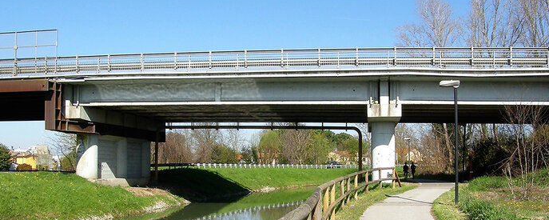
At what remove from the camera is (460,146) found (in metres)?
47.6

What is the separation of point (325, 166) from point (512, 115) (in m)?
49.5

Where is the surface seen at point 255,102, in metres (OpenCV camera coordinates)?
(-0.95, -0.39, 27.91)

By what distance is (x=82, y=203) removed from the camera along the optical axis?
27.0m

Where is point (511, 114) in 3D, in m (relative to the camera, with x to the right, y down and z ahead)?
(11.46, 0.23, 26.96)

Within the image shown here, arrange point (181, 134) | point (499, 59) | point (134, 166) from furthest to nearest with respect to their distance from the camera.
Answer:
point (181, 134) > point (134, 166) > point (499, 59)

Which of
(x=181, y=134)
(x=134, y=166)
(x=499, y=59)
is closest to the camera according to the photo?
(x=499, y=59)

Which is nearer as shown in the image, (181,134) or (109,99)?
(109,99)

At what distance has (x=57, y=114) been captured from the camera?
2911 cm

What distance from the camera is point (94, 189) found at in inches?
1162

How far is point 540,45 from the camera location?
4329 centimetres

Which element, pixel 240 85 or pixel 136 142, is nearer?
pixel 240 85

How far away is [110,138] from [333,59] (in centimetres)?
1477

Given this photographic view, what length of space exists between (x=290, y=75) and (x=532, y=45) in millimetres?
26709

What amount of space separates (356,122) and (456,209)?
21631 millimetres

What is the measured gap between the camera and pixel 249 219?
27.8 metres

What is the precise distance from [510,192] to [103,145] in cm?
2230

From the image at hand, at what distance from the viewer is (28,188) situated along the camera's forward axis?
25.5 m

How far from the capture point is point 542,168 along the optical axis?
2893 cm

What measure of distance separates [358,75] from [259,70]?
4.71 metres

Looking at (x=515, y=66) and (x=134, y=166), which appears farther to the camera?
(x=134, y=166)

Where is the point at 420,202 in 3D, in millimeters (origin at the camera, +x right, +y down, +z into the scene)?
(5252, 3329, 20089)

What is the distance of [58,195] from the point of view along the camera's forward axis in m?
26.3
